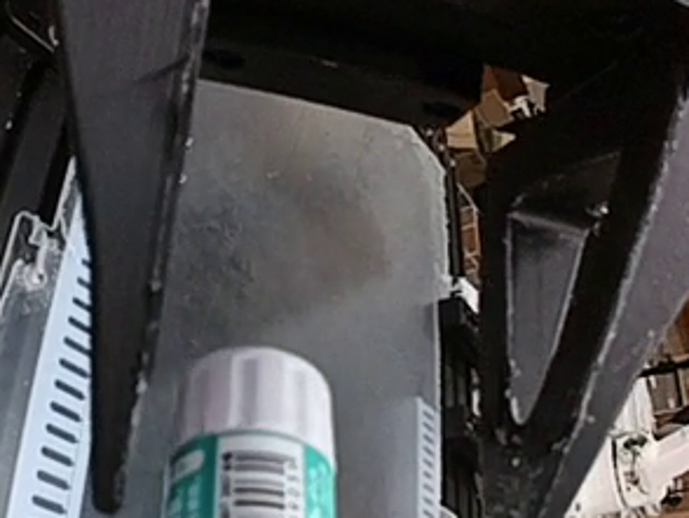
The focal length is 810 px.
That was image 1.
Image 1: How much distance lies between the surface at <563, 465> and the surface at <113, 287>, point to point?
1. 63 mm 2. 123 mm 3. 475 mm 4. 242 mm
1
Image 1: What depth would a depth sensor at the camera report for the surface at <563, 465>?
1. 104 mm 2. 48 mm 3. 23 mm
1
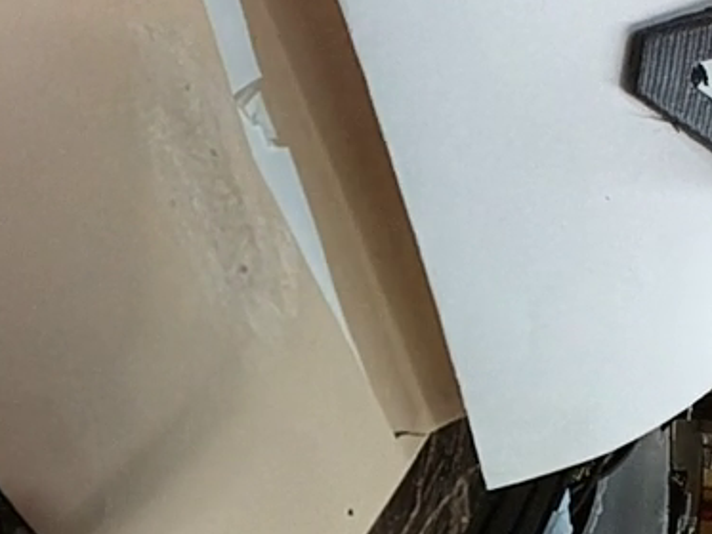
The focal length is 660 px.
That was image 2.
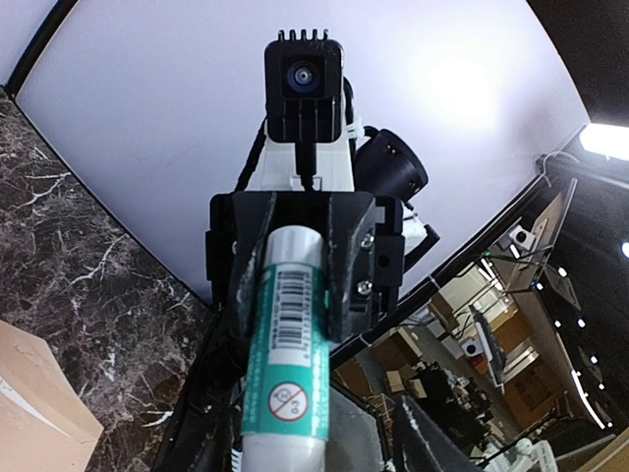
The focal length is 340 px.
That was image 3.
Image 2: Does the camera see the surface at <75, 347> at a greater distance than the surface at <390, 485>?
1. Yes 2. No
2
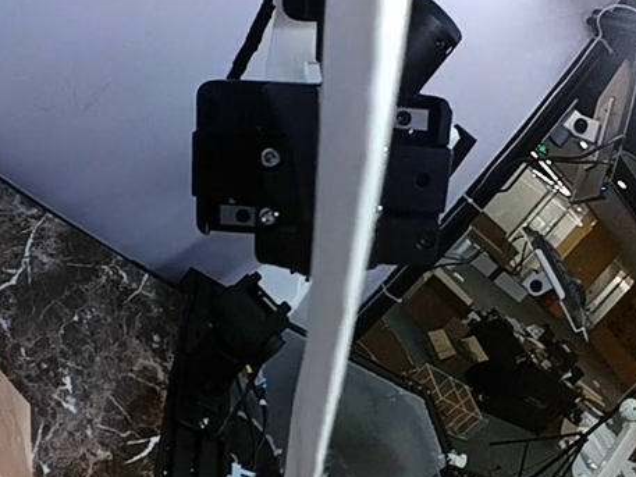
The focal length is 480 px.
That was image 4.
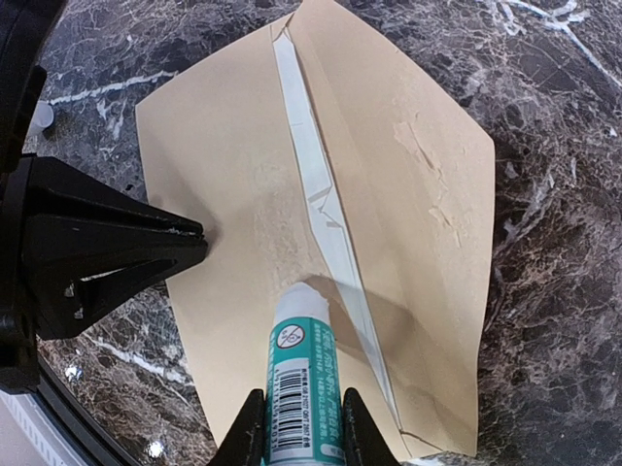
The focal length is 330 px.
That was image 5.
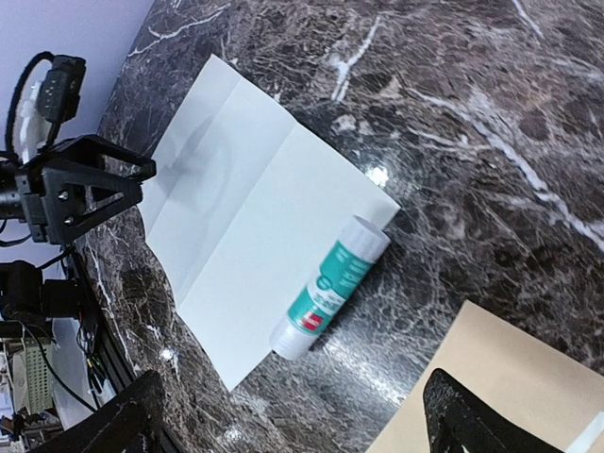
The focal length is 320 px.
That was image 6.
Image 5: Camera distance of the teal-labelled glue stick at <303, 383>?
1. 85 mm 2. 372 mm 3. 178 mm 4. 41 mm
1
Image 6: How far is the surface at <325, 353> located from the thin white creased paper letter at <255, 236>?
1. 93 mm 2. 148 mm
1
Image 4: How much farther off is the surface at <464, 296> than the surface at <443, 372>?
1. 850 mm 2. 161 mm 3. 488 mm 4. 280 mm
3
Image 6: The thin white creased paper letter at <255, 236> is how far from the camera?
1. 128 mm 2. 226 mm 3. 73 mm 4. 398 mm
2
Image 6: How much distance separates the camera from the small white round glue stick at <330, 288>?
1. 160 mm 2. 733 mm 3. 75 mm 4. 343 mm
1
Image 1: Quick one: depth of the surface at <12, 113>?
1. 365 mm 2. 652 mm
1
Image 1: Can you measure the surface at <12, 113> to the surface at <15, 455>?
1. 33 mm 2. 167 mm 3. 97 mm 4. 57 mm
2
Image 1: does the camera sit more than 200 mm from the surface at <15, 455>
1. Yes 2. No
1
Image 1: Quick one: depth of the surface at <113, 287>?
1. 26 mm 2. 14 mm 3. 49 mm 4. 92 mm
4
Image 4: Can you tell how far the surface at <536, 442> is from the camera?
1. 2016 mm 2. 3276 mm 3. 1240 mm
2
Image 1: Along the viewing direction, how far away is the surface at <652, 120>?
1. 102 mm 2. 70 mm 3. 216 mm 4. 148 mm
1
